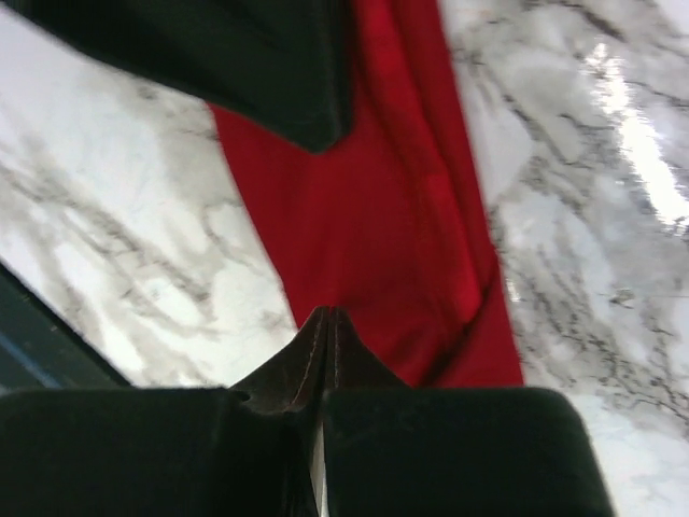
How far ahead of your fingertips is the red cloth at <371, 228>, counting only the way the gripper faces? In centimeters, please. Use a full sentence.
Ignoring sideways offset, the red cloth at <371, 228> is ahead of the fingertips along the approach axis by 2.6 centimeters.

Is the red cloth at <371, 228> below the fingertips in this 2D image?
No.

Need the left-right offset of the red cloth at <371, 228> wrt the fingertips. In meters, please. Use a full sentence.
The lateral move that lines the hand up with the red cloth at <371, 228> is 0.015 meters to the right.

